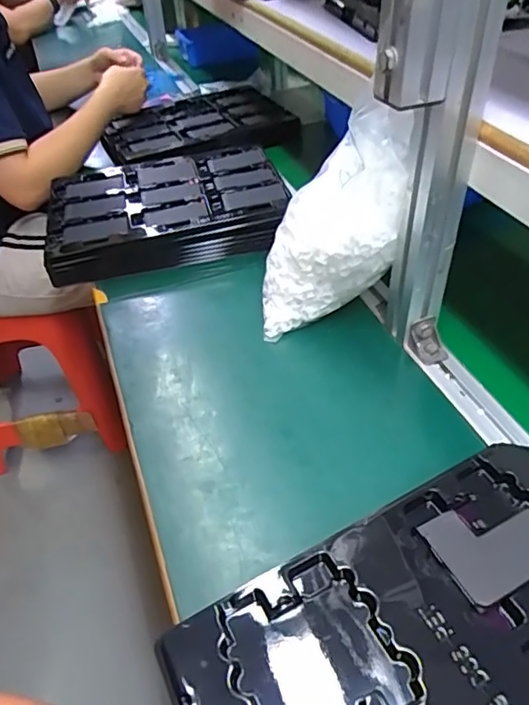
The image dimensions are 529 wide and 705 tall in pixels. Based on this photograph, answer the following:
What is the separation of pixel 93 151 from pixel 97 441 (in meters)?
0.70

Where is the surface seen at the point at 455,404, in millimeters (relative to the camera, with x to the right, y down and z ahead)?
(188, 51, 525)

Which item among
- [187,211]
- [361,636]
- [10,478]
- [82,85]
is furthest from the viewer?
[10,478]

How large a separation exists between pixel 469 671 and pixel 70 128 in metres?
0.88

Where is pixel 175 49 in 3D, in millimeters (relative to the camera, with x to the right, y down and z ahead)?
(-231, -788, 1390)

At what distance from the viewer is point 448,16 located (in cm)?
37.1

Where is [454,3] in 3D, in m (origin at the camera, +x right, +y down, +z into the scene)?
(0.130, -0.238, 0.365)

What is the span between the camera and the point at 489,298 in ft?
2.33

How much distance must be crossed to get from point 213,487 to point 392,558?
0.17 metres

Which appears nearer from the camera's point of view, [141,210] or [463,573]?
[463,573]

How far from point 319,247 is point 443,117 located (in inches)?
6.12

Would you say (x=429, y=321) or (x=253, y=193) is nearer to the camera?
(x=429, y=321)

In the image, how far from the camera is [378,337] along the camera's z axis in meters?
0.59

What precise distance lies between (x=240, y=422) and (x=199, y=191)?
372mm

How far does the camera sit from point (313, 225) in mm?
521

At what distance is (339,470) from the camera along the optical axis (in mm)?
461

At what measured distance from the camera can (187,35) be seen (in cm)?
125.0

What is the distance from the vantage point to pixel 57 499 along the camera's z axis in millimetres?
1319

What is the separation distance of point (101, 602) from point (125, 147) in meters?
0.97

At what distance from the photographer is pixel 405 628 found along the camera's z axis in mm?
309

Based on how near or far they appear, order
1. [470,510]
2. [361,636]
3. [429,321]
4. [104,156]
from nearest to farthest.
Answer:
[361,636]
[470,510]
[429,321]
[104,156]

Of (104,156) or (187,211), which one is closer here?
(187,211)

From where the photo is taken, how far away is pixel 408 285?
53.1 centimetres
